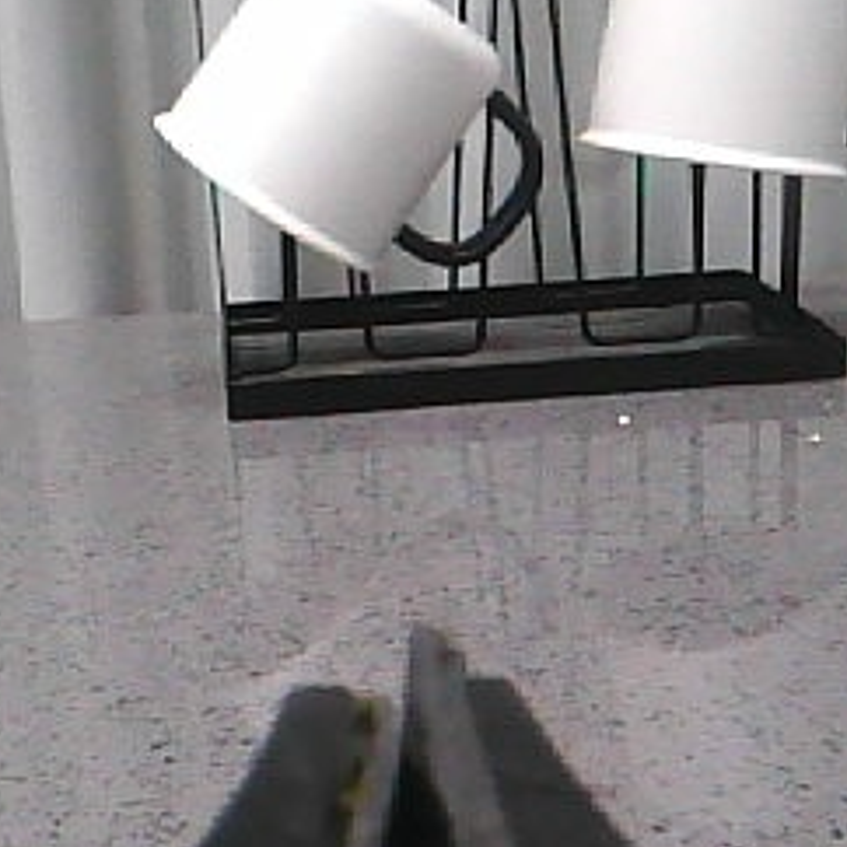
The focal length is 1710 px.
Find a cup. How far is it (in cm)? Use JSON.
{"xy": [341, 89], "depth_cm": 55.3}
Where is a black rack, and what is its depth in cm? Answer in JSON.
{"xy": [544, 334], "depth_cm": 71.2}
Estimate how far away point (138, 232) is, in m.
0.791
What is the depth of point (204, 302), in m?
0.797
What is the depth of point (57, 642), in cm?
43.3
